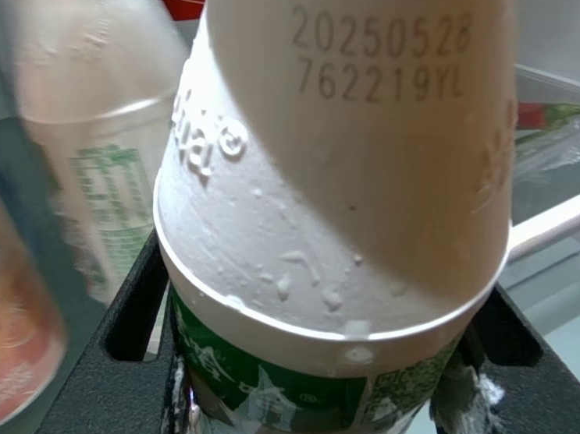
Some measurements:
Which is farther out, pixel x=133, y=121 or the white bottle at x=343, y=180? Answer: I think pixel x=133, y=121.
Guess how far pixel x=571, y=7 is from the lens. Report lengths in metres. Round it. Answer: The camera is 0.32 m from pixel x=571, y=7.
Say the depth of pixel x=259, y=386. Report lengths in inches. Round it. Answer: I'd estimate 3 in.
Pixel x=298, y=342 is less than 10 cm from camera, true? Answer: yes
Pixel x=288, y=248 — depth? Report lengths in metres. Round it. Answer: Pixel x=288, y=248 sits about 0.06 m away.
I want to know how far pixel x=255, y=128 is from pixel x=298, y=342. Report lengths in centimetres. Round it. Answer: roughly 3 cm
